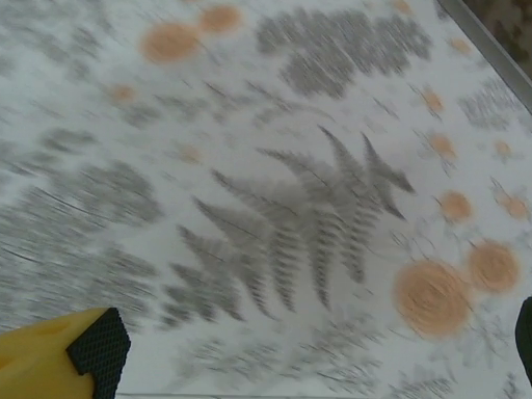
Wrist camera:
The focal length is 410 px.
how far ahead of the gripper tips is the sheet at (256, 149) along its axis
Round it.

16 cm along the approach axis.

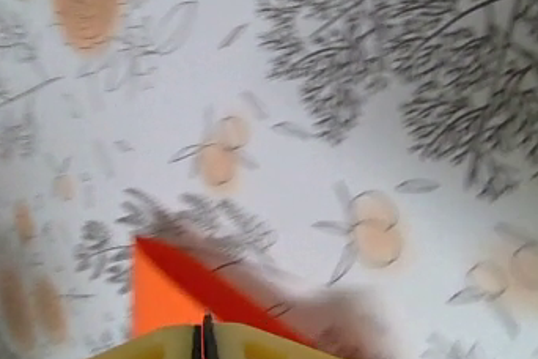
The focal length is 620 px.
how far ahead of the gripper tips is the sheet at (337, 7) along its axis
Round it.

5 cm along the approach axis.

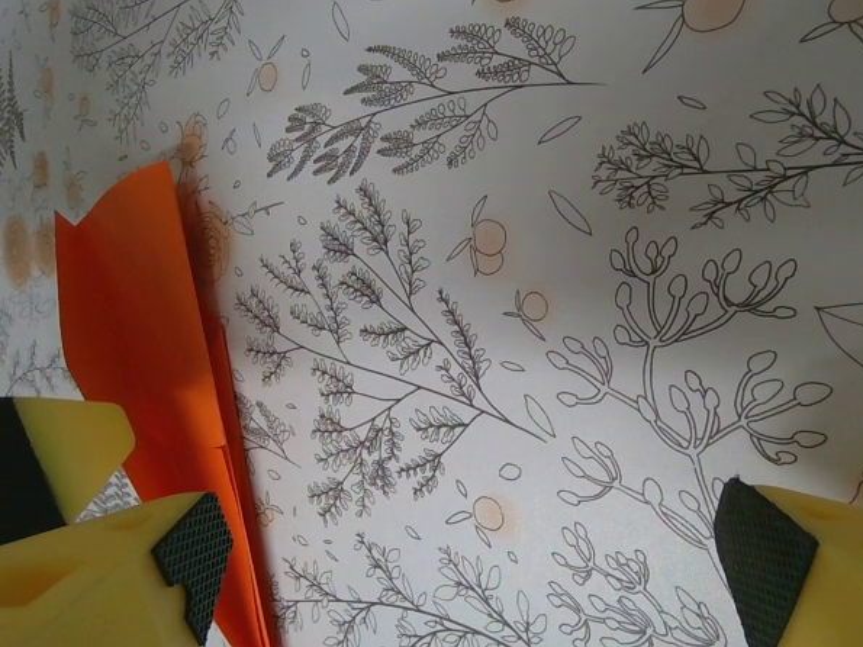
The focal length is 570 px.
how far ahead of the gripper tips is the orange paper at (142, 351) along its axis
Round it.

12 cm along the approach axis.

